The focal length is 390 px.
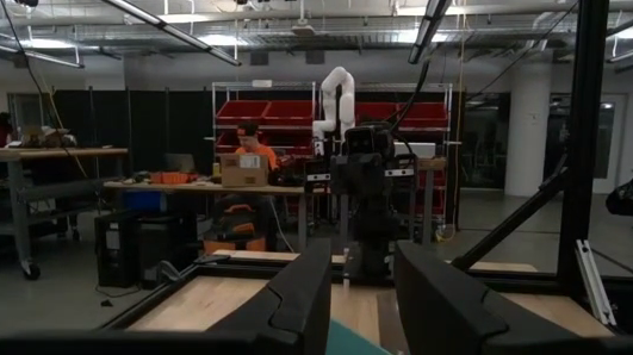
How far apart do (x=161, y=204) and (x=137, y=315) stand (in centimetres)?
290.8

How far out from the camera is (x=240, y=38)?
16.917 ft

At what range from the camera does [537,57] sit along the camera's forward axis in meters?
4.97

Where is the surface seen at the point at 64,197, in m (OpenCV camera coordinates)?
(-2.296, 0.183, 3.603)

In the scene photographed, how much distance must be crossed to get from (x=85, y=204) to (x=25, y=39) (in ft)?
9.20

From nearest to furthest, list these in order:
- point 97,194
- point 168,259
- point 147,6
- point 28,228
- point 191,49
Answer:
point 168,259
point 28,228
point 97,194
point 147,6
point 191,49

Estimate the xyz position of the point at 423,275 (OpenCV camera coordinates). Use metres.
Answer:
(0.023, 0.021, 0.081)

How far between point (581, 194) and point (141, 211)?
10.587ft

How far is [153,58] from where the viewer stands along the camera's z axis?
17.495 feet

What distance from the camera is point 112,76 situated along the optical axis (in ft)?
17.45

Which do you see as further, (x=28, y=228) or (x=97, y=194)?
(x=97, y=194)

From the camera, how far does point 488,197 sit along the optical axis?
5.22m

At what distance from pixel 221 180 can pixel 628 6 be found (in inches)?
170.18

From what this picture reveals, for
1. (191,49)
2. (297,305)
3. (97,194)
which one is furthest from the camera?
(191,49)

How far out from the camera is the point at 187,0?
15.950 feet

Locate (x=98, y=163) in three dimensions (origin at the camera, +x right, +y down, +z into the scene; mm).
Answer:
(-2163, -133, 3922)

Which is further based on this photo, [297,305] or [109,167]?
[109,167]

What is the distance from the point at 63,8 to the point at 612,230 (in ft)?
23.27

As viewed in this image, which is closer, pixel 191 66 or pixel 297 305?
pixel 297 305

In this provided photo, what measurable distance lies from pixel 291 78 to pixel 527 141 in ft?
10.75

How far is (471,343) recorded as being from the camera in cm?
6.0

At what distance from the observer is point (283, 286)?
0.243 feet

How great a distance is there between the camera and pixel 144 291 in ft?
9.78
